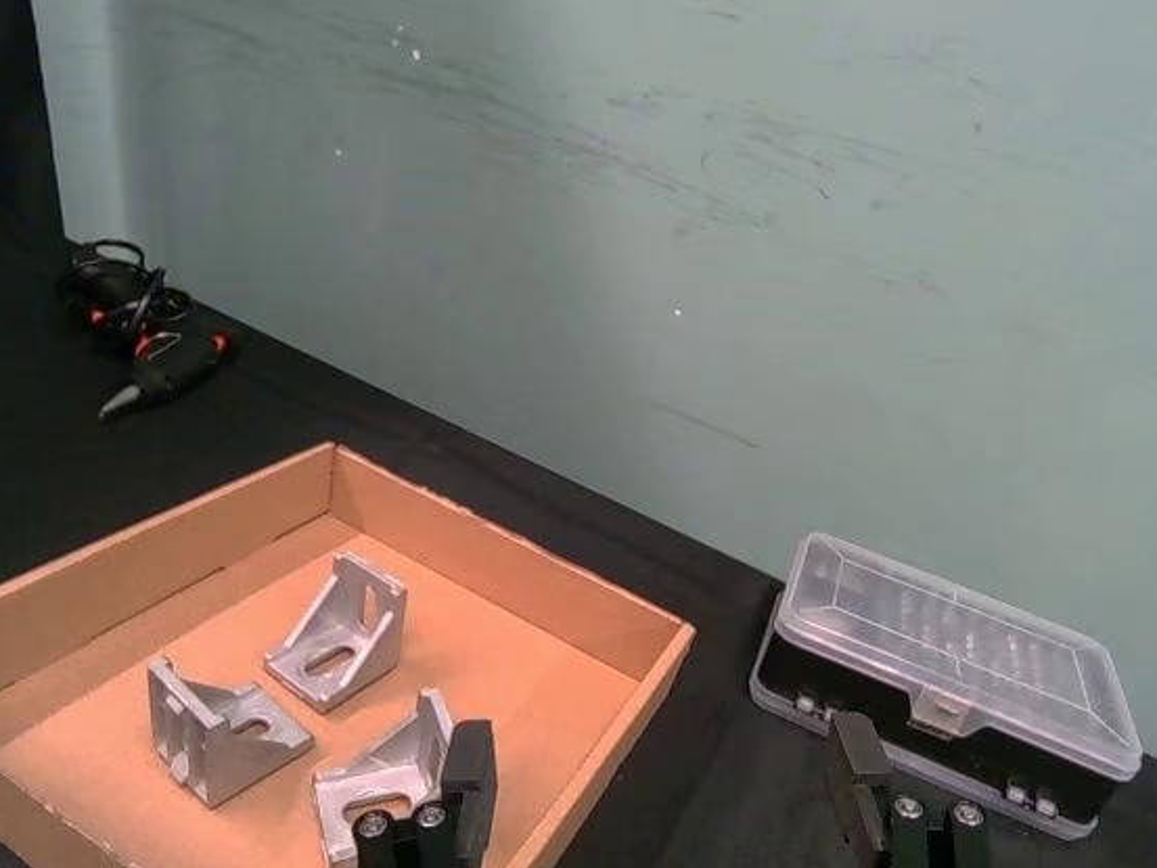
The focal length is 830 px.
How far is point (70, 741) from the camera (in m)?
0.27
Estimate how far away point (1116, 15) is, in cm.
52.5
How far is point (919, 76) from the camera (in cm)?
58.7
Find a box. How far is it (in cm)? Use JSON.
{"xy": [992, 701], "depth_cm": 34.5}
